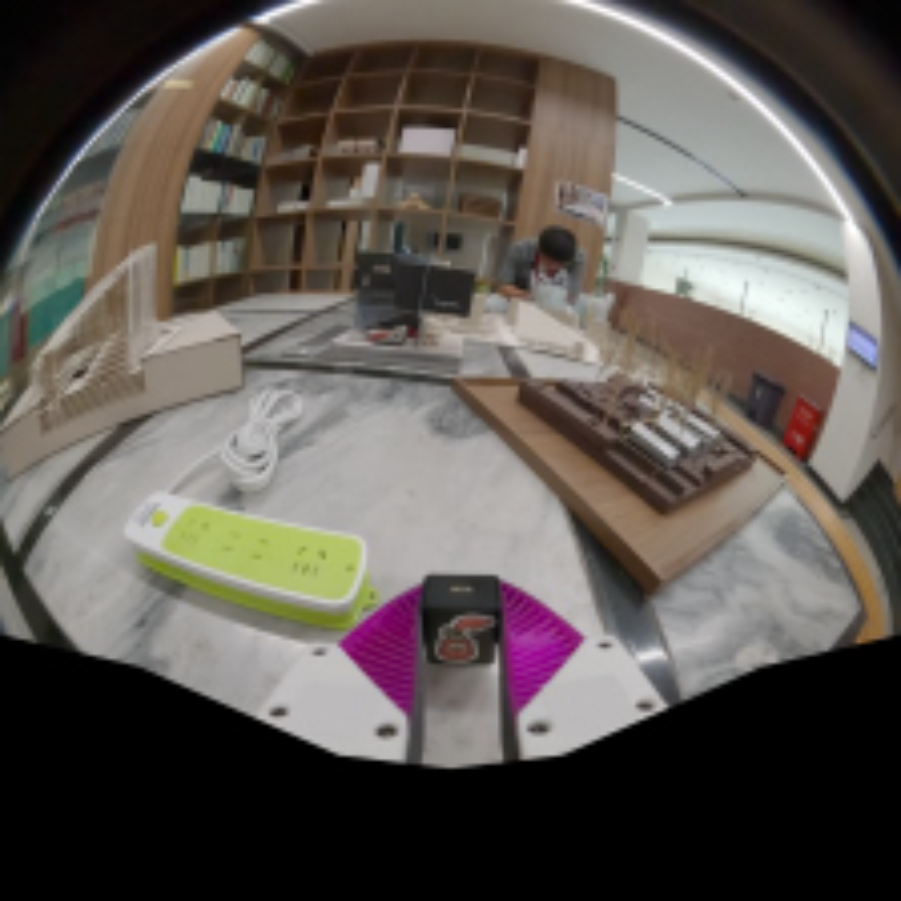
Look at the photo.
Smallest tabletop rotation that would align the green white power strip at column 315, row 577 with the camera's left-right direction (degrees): 0°
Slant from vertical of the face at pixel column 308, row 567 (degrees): 89°
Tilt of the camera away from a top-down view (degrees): 60°
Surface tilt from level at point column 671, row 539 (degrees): 0°
